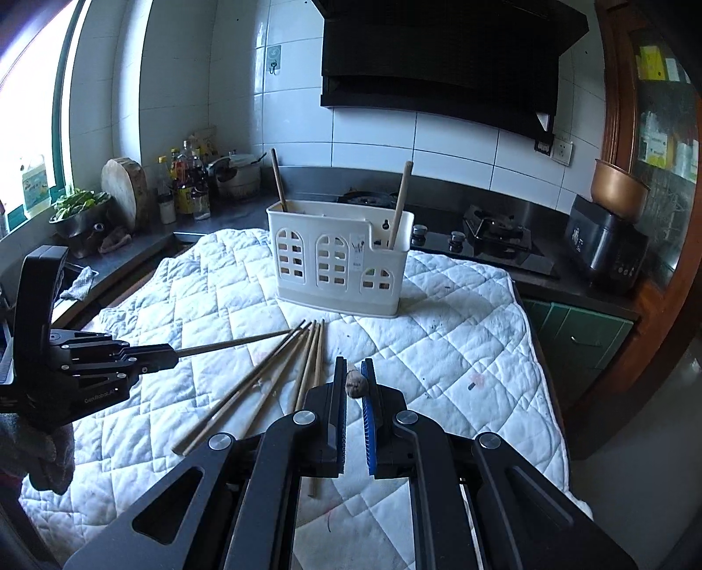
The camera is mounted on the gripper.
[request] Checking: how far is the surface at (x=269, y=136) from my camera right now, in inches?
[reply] ~39.4 in
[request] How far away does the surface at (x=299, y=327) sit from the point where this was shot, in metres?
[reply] ~0.363 m
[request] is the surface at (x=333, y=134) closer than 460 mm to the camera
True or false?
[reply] false
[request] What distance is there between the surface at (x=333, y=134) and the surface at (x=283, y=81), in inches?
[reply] ~13.6 in
